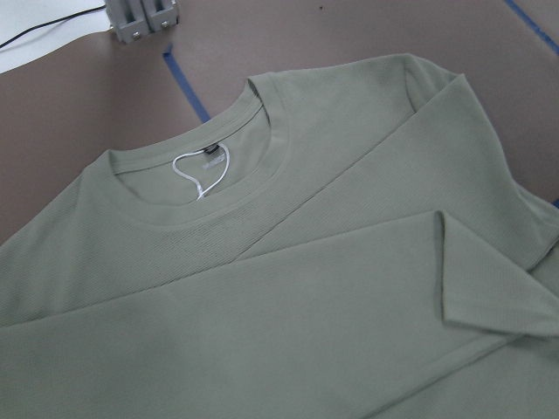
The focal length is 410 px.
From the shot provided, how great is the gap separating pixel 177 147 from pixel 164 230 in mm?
84

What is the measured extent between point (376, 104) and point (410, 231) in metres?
0.142

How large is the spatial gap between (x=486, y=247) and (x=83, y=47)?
0.448 metres

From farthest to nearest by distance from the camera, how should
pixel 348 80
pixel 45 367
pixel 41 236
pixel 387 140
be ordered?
pixel 348 80, pixel 387 140, pixel 41 236, pixel 45 367

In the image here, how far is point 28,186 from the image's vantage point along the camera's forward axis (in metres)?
0.369

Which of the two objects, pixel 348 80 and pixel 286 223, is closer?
pixel 286 223

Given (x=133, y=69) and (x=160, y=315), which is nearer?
(x=160, y=315)

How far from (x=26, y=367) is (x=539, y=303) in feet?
1.395

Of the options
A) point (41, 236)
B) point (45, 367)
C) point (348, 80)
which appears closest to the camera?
point (45, 367)

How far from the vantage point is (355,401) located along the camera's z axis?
0.315m

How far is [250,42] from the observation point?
17.49 inches

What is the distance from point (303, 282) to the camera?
34.8 cm

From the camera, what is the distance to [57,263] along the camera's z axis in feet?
1.130

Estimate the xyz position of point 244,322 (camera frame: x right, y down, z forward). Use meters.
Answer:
(-0.029, 0.091, 0.334)

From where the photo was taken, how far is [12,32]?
1.839 ft

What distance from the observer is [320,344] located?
0.331 m

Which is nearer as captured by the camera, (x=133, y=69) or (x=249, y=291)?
(x=249, y=291)

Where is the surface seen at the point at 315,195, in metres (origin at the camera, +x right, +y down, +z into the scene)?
(0.033, -0.015, 0.379)

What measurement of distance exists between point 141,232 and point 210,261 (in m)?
0.068

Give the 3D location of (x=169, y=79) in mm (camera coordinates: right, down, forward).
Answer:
(-115, -137, 420)

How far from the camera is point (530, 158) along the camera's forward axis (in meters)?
0.410

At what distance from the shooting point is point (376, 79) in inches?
17.13

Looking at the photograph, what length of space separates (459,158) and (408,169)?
0.181 ft
